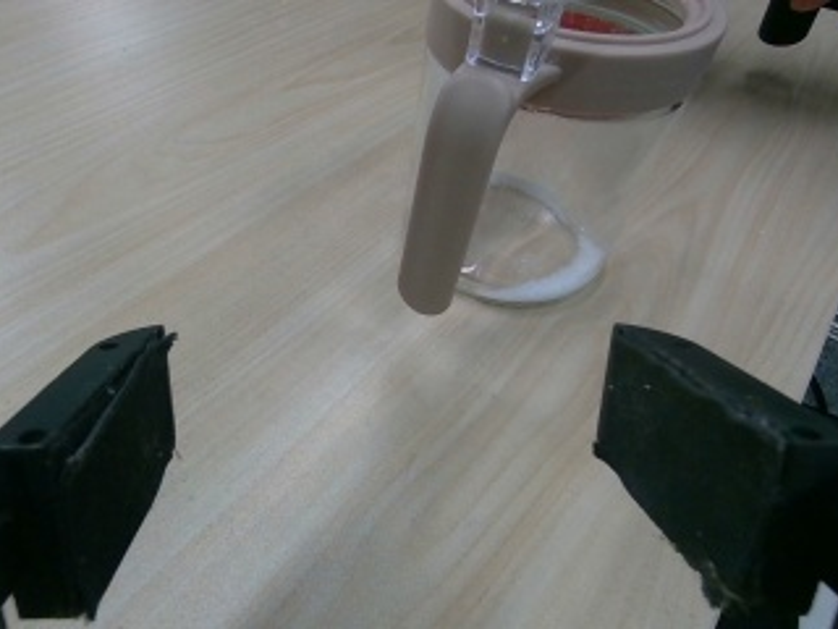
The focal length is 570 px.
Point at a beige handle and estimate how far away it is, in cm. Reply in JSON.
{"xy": [483, 95], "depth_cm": 13.0}
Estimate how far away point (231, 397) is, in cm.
17.7
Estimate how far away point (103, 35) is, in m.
0.34
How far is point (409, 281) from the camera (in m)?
0.17
